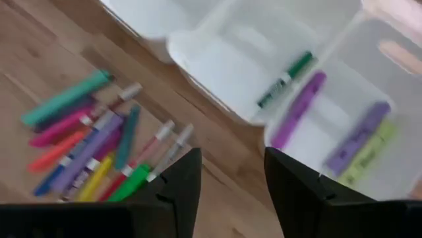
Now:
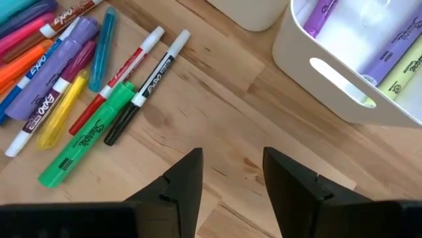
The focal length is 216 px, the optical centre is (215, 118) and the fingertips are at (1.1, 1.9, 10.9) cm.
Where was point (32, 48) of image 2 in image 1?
[74, 133]
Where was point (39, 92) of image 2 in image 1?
[77, 169]
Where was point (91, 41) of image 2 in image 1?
[119, 130]
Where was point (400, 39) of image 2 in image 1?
[353, 142]
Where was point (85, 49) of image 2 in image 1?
[114, 137]
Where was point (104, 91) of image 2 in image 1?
[126, 170]
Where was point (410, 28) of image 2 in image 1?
[360, 133]
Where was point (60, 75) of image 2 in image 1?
[93, 157]
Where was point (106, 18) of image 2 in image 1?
[131, 114]
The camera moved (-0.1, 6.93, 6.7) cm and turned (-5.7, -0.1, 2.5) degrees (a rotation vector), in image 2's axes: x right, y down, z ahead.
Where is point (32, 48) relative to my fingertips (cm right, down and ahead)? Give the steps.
Same point in image 1: (74, 133)
Lens distortion: small
With the camera's turn undone = (74, 133) rotated by (5.7, 0.1, -2.5) degrees = (75, 118)
Disparity in y = 118 - 48 = 70 px
Pixels from centre = 118 - 118 = 0 px
Depth = (focal length · move down - pixels from centre · move ahead) / disparity = (216 · 6.93 - 0 · 6.7) / 70 = (1496.88 - 0) / 70 = 1496.88 / 70 = 21.4 cm
Right of the camera ≈ -18.4 cm
Down from the camera ≈ -7.1 cm
Offset = (right, down, depth) - fingertips = (-18.4, -7.1, 21.4) - (1.1, 1.9, 10.9) = (-19.5, -9.0, 10.5) cm
Would closing now pinch that exact spot? no
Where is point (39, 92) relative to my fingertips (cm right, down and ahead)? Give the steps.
Same point in image 1: (77, 169)
Lens distortion: small
With the camera's turn undone = (77, 169) rotated by (5.7, 0.1, -2.5) degrees = (82, 153)
Disparity in y = 153 - 92 = 61 px
Pixels from centre = 153 - 118 = 35 px
Depth = (focal length · move down - pixels from centre · move ahead) / disparity = (216 · 6.93 - 35 · 6.7) / 61 = (1496.88 - 234.5) / 61 = 1262.38 / 61 = 20.7 cm
Right of the camera ≈ -17.1 cm
Down from the camera ≈ -2.5 cm
Offset = (right, down, depth) - fingertips = (-17.1, -2.5, 20.7) - (1.1, 1.9, 10.9) = (-18.2, -4.4, 9.8) cm
Would closing now pinch that exact spot? no
